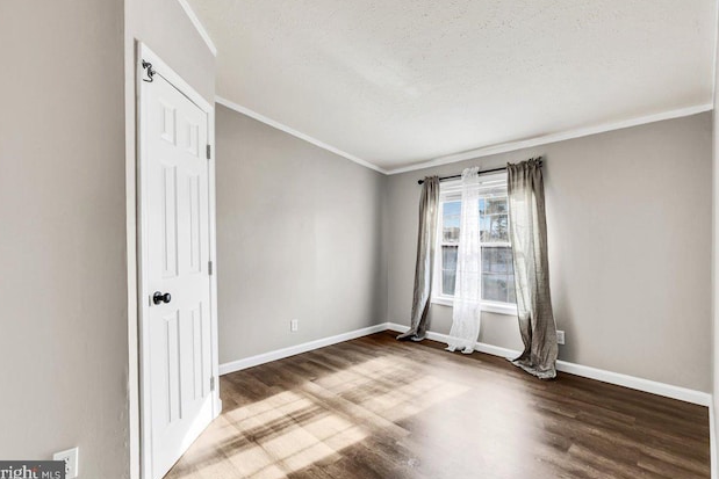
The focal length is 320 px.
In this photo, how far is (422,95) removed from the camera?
271cm

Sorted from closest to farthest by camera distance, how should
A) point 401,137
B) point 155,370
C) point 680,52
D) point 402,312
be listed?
1. point 155,370
2. point 680,52
3. point 401,137
4. point 402,312

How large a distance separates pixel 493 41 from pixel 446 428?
2.59m

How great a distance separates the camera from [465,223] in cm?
397

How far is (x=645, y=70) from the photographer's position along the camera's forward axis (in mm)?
2191

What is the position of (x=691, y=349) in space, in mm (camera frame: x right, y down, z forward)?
(2741, 911, 2638)

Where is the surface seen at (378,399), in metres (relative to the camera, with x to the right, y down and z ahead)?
(0.15, 1.34, 2.65)

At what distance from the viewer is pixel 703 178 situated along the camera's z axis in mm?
2615

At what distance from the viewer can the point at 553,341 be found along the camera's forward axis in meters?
3.18

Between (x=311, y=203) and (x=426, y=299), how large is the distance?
2028mm

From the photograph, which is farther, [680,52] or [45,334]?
[680,52]

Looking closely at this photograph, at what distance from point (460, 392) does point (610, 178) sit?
2460 mm

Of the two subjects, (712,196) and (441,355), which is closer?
(712,196)

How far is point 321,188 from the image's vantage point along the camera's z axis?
4046 mm

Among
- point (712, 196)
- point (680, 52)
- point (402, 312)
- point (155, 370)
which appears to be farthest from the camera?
point (402, 312)

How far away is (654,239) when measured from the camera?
9.22ft

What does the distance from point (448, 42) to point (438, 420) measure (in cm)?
261

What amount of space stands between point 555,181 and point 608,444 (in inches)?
93.3

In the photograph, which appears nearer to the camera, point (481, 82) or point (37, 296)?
point (37, 296)

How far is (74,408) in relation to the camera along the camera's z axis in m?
1.32

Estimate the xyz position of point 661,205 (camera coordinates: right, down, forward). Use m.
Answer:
(2.64, -0.29, 2.79)

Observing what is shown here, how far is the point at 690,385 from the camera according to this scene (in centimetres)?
264

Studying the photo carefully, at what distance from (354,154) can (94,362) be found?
3629 millimetres
